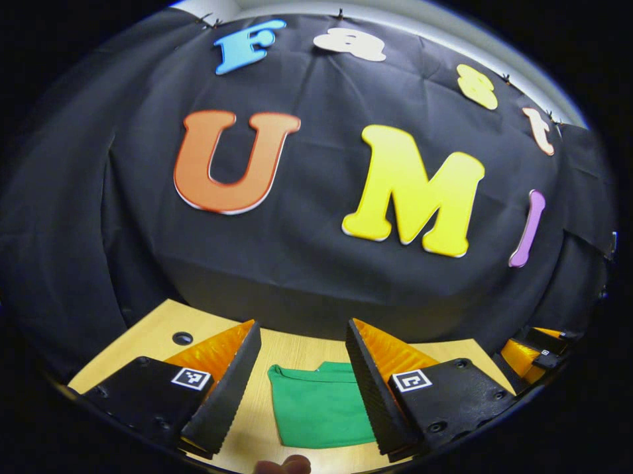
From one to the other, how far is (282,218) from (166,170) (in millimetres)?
336

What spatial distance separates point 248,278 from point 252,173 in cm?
27.5

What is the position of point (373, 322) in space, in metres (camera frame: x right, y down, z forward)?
(0.151, 0.252, 0.501)

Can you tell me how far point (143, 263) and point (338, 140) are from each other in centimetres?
63.8

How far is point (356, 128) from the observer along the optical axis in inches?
16.38

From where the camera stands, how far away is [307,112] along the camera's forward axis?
0.412m

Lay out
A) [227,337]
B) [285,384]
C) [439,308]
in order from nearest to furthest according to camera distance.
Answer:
[227,337], [285,384], [439,308]

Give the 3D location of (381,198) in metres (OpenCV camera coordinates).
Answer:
(0.141, -0.094, 0.437)

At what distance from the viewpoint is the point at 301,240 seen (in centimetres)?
46.1

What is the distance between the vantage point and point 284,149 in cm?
43.0

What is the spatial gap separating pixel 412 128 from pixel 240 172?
0.421 metres

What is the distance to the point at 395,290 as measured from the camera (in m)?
0.475

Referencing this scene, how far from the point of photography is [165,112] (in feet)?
1.173

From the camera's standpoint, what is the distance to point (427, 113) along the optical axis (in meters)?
0.396

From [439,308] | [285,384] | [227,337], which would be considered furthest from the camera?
[439,308]

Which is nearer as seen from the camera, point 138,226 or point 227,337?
point 227,337

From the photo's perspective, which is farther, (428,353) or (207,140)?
(428,353)

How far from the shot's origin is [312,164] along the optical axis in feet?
1.431

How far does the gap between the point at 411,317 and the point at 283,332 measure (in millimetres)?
352

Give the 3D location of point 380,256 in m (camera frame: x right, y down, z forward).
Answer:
(0.143, 0.049, 0.460)

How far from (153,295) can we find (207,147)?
51.5 centimetres

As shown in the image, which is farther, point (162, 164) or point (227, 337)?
point (162, 164)

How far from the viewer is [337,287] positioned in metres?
0.474
